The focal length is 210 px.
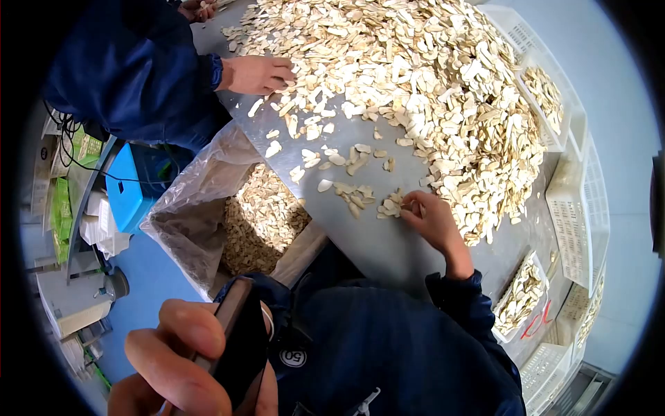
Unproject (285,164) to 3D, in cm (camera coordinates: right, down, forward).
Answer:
(-11.5, -8.1, 39.9)

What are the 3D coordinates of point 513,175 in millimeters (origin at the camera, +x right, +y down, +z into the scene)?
(394, -70, 372)

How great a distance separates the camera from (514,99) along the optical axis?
0.284 meters

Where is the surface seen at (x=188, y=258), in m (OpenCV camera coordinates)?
(-0.413, 0.140, 0.439)

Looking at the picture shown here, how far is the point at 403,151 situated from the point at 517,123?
0.863 feet

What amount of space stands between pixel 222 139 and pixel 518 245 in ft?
3.054

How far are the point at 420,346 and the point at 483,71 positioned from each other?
0.429 m

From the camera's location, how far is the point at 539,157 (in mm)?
348

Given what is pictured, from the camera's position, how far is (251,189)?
80.2cm

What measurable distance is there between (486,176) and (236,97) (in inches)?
22.63

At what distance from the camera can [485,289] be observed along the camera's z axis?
1.470 feet

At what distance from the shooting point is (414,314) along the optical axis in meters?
0.240

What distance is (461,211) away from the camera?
400 mm

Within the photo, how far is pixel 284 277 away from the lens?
1.649 feet

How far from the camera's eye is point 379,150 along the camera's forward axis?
42.6cm

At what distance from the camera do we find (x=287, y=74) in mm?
388

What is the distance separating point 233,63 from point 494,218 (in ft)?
2.214

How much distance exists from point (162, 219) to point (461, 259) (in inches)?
32.96
